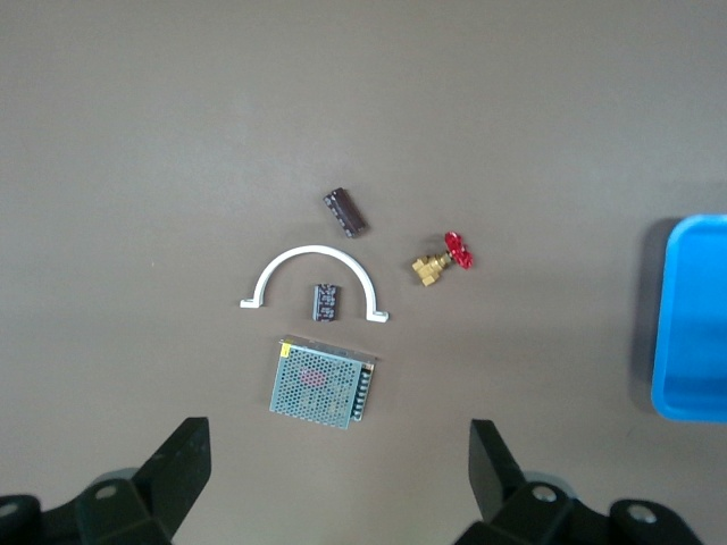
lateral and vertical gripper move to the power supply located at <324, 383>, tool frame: 4.8 cm left and 11.6 cm down
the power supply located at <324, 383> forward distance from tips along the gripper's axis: 41.4 cm
